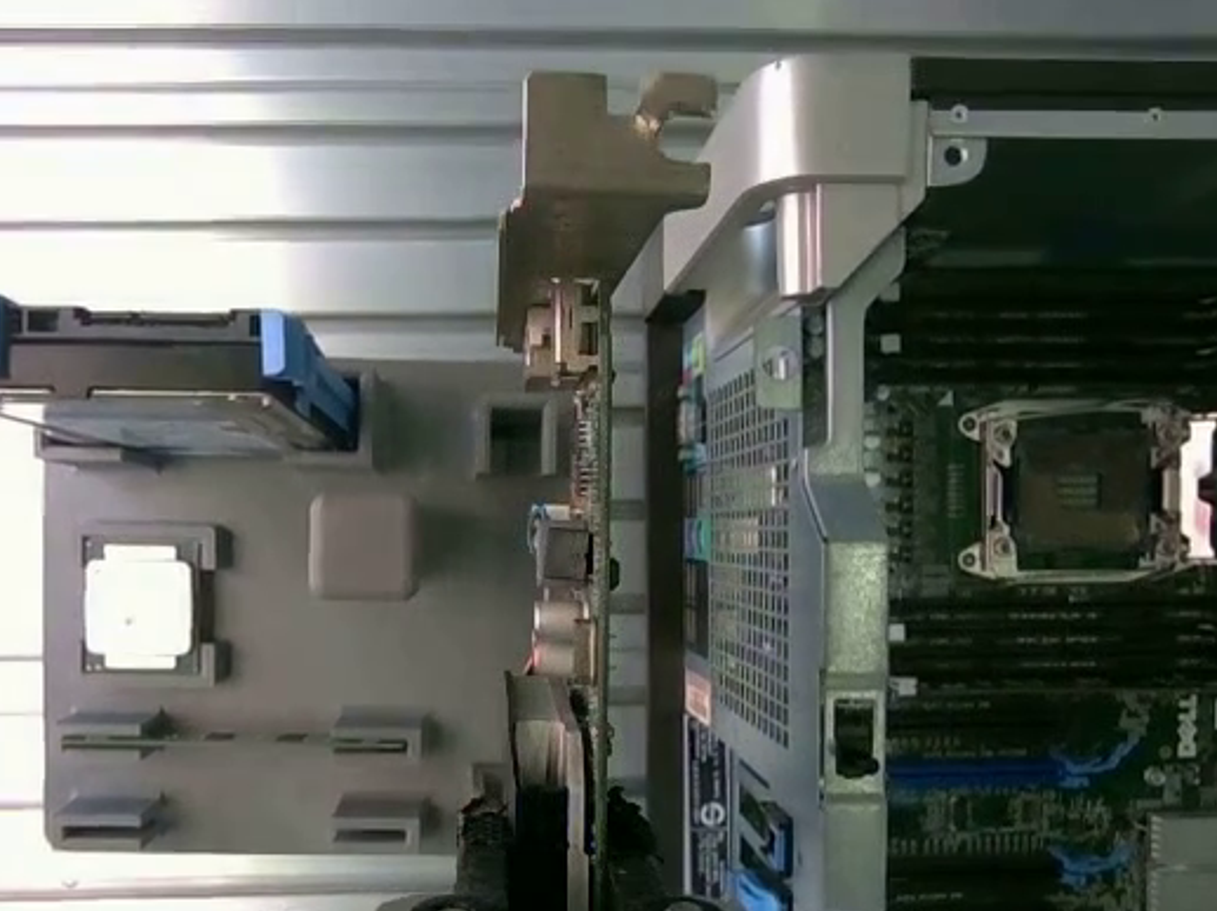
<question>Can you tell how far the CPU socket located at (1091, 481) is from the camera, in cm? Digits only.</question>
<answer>38.1</answer>
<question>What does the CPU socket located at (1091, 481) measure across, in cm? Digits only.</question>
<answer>8.8</answer>
